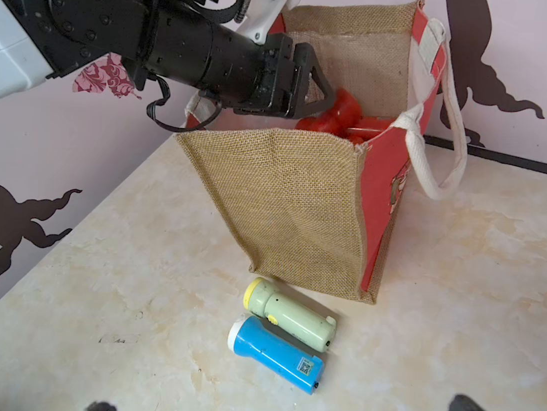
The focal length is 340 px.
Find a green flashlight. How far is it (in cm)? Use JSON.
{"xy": [265, 301], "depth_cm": 43.2}
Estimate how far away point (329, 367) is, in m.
0.404
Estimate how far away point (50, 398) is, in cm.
47.8
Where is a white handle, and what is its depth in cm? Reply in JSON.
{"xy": [409, 121], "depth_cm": 26.2}
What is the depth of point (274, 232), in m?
0.412
